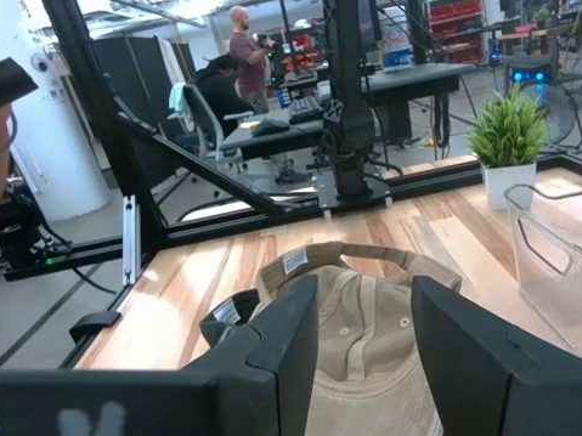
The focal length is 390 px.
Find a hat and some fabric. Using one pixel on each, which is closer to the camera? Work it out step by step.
Hat: pixel (371, 400), depth: about 26.8 cm
Fabric: pixel (244, 46), depth: about 320.8 cm
Compare the depths: 26.8 < 320.8
Closer to the camera: hat
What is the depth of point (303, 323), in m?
0.076
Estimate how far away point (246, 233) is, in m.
0.692
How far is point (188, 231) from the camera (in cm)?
70.9
